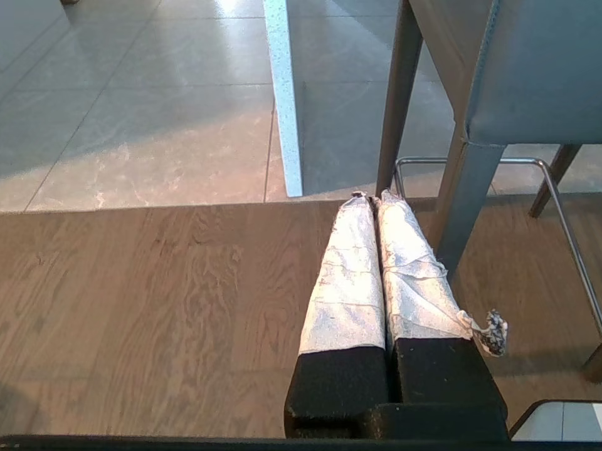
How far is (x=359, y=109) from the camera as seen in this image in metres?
1.286

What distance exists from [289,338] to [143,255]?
0.391 metres

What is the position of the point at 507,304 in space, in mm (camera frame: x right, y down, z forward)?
(430, 163, 803)

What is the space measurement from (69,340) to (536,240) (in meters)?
1.018

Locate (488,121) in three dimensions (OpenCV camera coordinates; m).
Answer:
(0.156, -0.086, 0.326)

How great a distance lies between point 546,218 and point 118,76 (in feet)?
4.703

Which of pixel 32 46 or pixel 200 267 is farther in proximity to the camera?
pixel 32 46

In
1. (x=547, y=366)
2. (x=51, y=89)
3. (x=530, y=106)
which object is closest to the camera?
(x=530, y=106)

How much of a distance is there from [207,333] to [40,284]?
39.2 cm

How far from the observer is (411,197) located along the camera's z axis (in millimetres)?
1016

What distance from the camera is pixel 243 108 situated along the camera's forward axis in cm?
131.4

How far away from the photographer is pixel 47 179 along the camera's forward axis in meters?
1.122

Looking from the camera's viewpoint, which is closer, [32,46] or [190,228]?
[190,228]

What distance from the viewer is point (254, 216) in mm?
1002

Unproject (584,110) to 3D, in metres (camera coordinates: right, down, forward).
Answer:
(0.232, -0.094, 0.311)

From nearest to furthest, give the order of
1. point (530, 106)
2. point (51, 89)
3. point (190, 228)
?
point (530, 106) → point (190, 228) → point (51, 89)

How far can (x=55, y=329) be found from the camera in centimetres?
83.1

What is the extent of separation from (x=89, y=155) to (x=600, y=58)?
121.0 centimetres

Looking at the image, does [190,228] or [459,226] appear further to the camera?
[190,228]

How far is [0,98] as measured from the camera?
54.46 inches

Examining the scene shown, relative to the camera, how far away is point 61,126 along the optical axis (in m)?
1.281

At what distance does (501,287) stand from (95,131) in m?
1.192

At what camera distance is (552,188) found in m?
0.826
